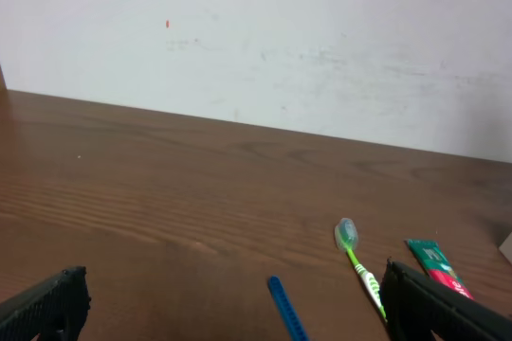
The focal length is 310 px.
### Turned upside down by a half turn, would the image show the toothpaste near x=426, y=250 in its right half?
no

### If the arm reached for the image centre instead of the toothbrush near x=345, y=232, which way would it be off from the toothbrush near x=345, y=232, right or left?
left

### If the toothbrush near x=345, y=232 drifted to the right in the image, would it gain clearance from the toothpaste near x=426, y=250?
no

